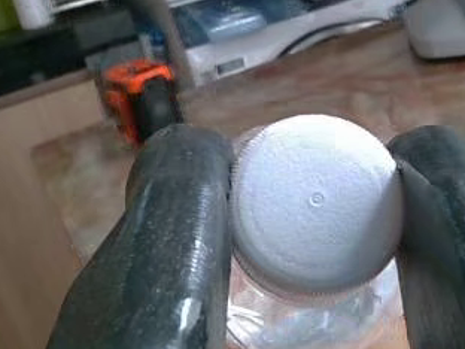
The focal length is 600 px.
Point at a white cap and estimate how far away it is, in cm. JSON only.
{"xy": [315, 184], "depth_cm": 9.1}
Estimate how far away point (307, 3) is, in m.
1.130
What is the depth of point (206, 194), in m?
0.084
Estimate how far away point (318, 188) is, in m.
0.091
